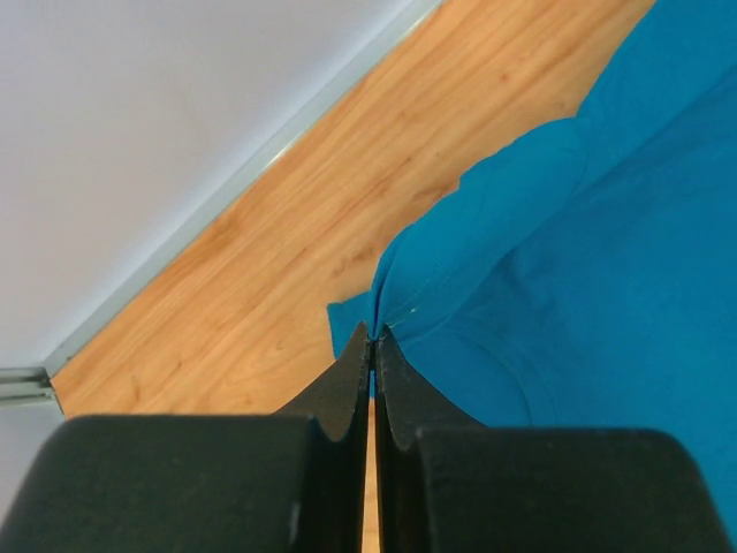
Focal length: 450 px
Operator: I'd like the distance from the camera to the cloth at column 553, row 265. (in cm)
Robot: Approximately 33.7 centimeters.
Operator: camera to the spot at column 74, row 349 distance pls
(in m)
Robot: Approximately 0.499 meters.
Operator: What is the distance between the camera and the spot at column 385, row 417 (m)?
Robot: Approximately 0.079 meters.
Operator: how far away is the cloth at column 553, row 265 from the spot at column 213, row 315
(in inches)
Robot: Approximately 12.2 inches.
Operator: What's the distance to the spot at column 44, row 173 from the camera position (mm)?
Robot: Approximately 339 millimeters.
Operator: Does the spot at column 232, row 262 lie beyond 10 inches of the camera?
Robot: Yes.
